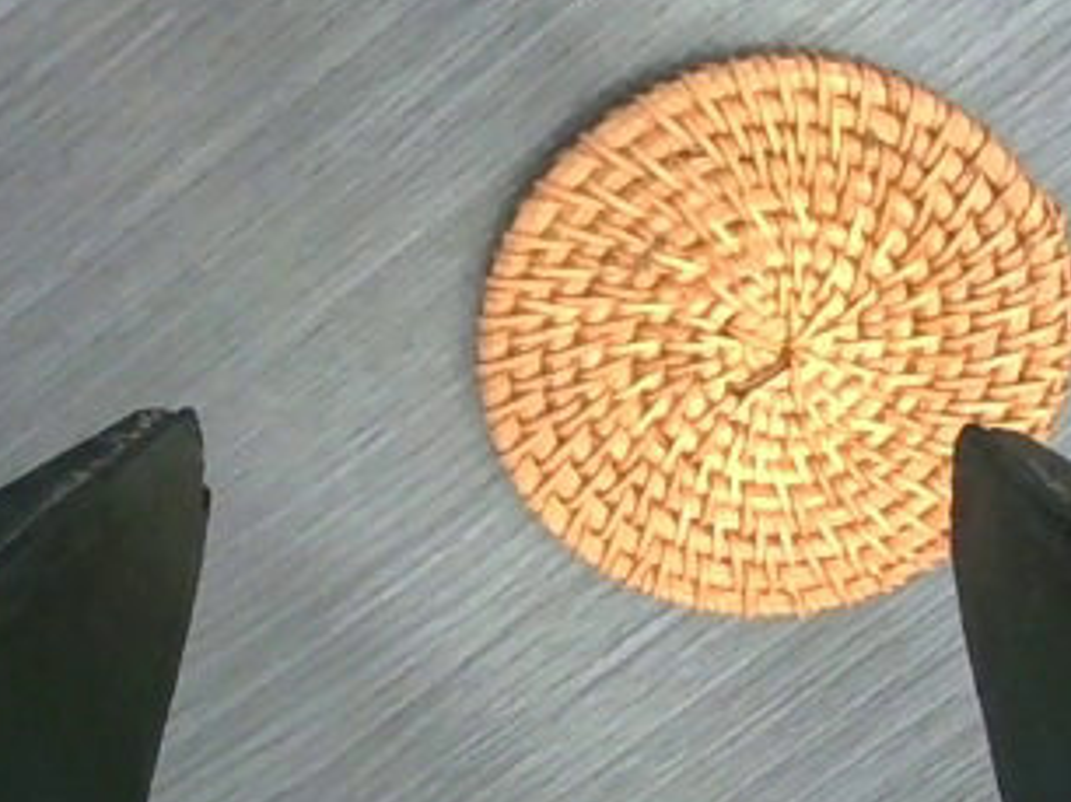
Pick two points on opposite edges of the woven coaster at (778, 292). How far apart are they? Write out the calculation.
Real span ~ 9.6 cm
Opposite edges: (588, 562), (950, 108)
Apparent span = sqrt((950 - 588)**2 + (562 - 108)**2) = 581 px
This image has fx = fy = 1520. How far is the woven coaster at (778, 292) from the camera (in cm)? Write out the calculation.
Distance = focal length * real span / apparent span = 1520 * 9.6 / 581 = 25.1 cm
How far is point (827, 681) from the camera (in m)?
0.277
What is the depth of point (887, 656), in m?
0.277
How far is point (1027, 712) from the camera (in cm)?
12.3
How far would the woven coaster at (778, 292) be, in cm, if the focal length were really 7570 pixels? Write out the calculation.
Distance = focal length * real span / apparent span = 7570 * 9.6 / 581 = 125.1 cm
